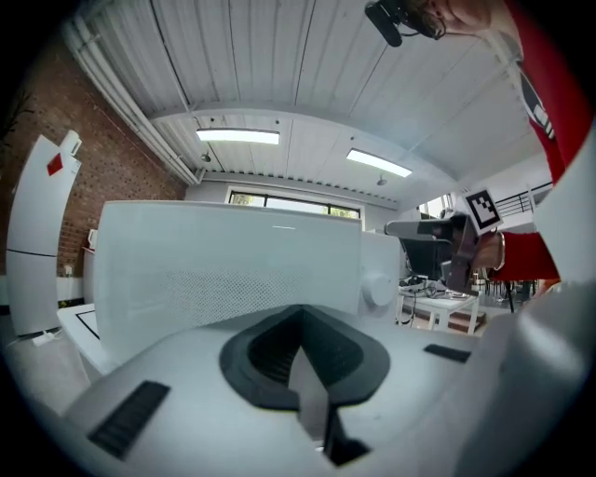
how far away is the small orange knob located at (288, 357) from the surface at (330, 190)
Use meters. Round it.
Can't see any small orange knob
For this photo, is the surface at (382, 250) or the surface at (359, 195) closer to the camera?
The surface at (382, 250)
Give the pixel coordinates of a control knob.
(378, 291)
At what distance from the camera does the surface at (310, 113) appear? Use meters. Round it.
1.4 m
